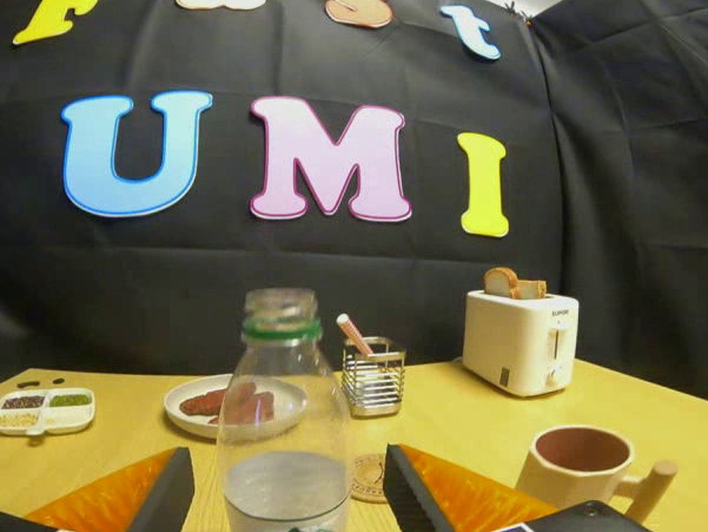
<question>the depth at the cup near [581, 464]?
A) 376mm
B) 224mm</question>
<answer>B</answer>
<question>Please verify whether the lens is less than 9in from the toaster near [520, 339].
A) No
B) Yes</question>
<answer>A</answer>
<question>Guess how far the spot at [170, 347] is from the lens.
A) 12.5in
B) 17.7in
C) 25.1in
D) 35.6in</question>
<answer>C</answer>
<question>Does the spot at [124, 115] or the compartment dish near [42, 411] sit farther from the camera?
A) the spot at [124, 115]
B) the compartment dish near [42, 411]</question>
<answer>A</answer>
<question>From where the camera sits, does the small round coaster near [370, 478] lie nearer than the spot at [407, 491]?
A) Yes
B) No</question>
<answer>B</answer>
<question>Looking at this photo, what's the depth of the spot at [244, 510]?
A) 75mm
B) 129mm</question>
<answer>B</answer>
